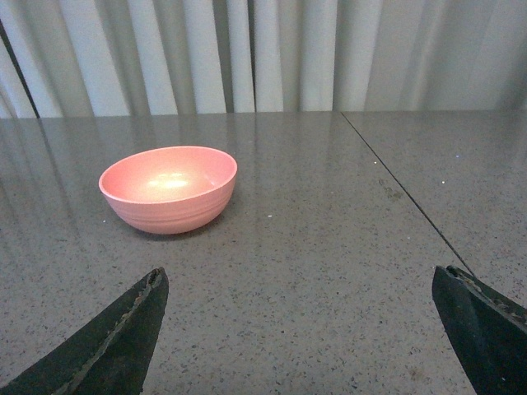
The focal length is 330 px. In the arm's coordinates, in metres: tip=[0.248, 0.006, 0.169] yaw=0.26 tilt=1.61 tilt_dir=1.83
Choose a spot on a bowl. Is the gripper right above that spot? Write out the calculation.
Bowl: pixel (168, 189)
Where the gripper would land: below the picture
Gap right in the picture ≈ -0.127 m
Gap up in the picture ≈ 0.275 m
Picture right, in the arm's axes = (cos(yaw), sin(yaw)) = (cos(0.26), sin(0.26)) = (0.966, 0.257)
Picture up, in the arm's axes = (-sin(yaw), cos(yaw)) = (-0.257, 0.966)
Move = gap right × picture right + gap up × picture up = -0.127 × (0.966, 0.257) + 0.275 × (-0.257, 0.966) = (-0.193, 0.233) m
Target = tip + move = (0.248, 0.006) + (-0.193, 0.233) = (0.055, 0.239) m
Distance to move = √((-0.193)² + 0.233²) = 0.303 m
Lined up (within 0.02 m)? 0.303 ≥ 0.02, so no
